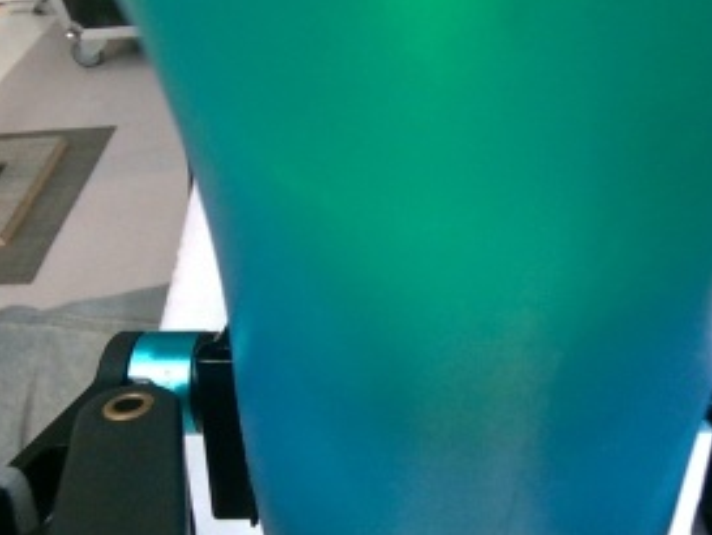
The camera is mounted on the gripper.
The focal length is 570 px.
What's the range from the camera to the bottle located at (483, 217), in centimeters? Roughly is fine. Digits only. 5
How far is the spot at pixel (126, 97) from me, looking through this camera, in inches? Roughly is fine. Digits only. 72
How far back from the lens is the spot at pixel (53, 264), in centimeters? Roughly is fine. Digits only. 130
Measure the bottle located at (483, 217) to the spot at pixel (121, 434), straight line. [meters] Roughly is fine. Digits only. 0.05
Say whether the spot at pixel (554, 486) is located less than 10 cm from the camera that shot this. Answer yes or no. yes
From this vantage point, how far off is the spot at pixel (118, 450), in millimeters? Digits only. 64
